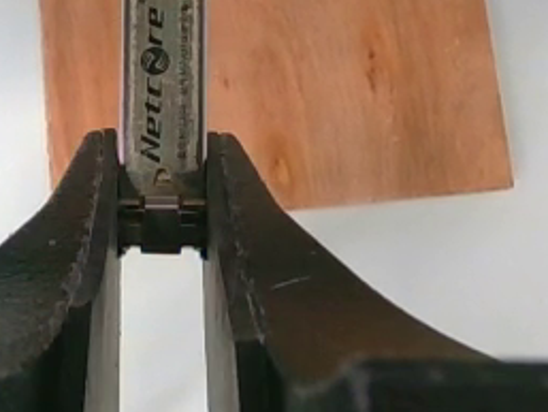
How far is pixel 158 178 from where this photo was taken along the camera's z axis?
135mm

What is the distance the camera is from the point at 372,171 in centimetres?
43.1

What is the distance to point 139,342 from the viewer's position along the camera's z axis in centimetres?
42.3

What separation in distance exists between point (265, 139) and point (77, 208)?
12.69 inches

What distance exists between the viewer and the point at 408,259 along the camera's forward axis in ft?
1.403

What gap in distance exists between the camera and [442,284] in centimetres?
42.6

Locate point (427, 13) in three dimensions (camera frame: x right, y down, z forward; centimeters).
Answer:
(7.9, -10.0, 44.1)

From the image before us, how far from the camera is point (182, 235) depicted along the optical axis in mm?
134

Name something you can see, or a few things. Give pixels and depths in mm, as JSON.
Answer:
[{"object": "plug", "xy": [156, 71], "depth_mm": 133}]

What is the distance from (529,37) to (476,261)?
118 mm

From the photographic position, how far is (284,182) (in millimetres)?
430

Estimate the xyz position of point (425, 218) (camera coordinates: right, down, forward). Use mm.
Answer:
(74, 6, 430)

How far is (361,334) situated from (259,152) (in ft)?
1.166

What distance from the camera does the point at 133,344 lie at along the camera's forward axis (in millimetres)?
422
